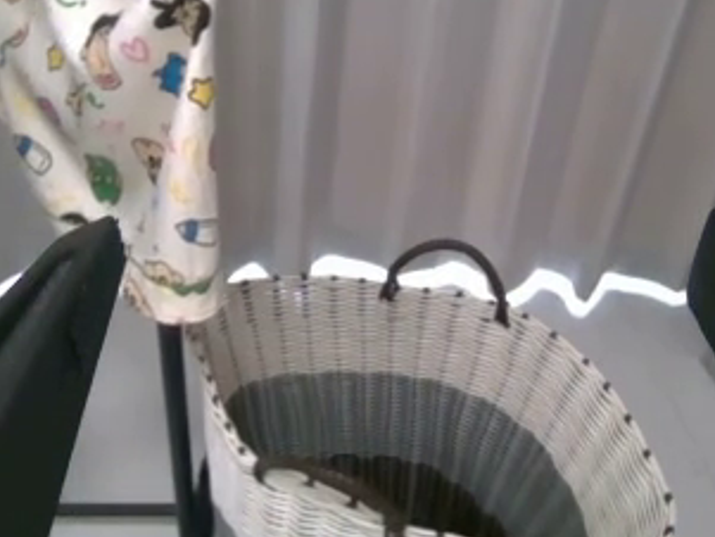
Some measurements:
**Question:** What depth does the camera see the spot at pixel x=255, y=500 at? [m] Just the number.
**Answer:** 0.708

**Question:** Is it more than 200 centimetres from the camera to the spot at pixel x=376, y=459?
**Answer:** No

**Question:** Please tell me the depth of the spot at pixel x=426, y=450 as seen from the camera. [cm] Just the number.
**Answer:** 103.8

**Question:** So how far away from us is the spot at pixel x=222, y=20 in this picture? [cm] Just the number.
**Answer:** 133.9

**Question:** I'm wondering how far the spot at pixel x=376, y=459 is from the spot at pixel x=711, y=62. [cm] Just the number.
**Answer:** 101.8

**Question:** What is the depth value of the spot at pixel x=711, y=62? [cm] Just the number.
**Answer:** 147.4

